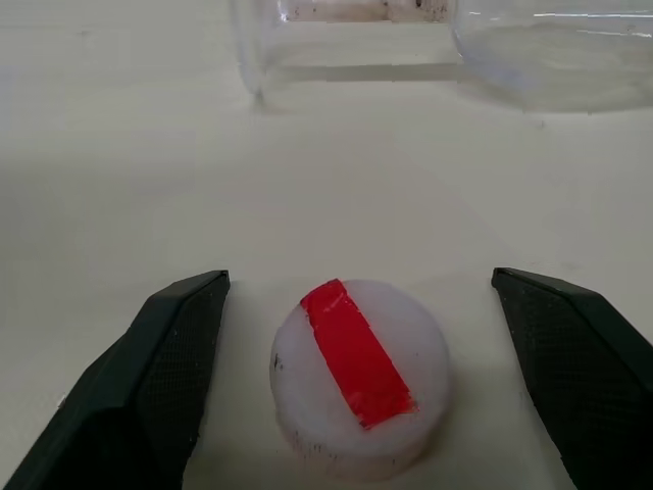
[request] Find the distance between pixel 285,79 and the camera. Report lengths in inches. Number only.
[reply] 7.3
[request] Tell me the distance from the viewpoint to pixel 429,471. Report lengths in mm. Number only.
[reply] 78
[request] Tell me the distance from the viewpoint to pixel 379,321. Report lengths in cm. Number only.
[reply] 8.2
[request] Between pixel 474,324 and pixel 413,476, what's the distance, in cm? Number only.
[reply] 3.8
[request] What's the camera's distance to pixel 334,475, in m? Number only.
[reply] 0.077
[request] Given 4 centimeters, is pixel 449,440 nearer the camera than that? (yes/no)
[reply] No
